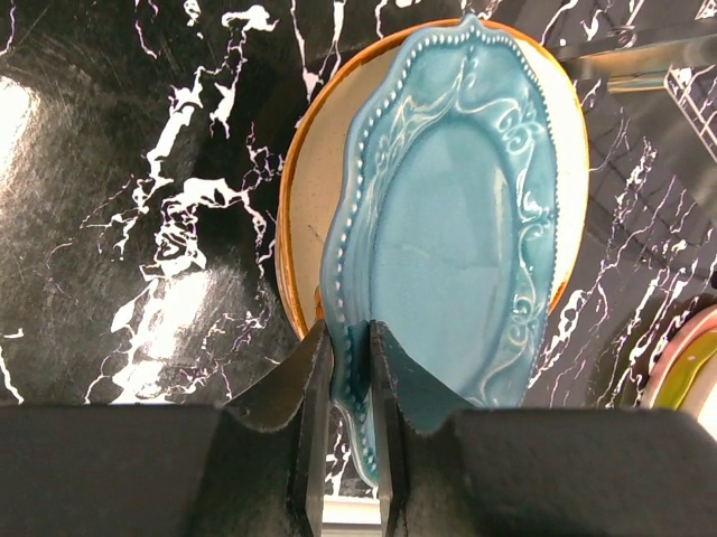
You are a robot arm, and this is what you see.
The camera depth at point (38, 123) is 16.3 centimeters.
The distance separating point (329, 138) and point (478, 292) is roughly 10.9 centimeters.
Taking depth into account, point (659, 307) and point (319, 36) are 40.3 centimeters apart.
From point (38, 123) to point (696, 437) it is 20.8 centimeters.
